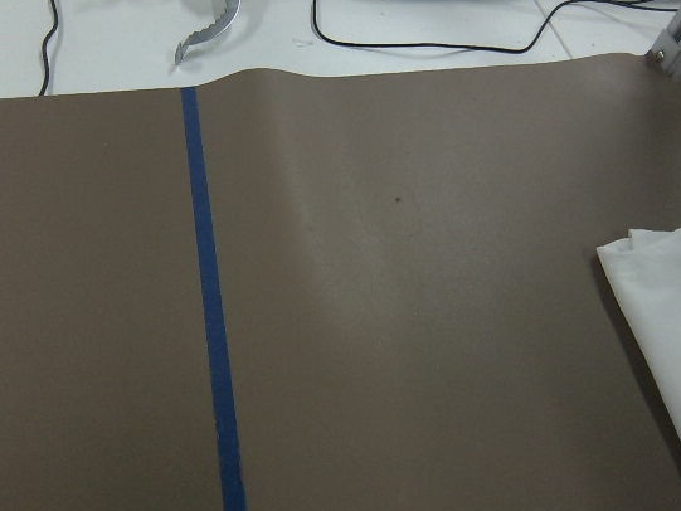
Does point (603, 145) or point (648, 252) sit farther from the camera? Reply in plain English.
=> Point (603, 145) is more distant.
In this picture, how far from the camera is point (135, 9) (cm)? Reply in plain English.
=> The depth is 60.9 centimeters.
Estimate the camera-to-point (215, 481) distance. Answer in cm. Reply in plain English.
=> Looks like 26.9 centimeters.
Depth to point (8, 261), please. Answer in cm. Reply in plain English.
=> About 32.0 centimeters from the camera.
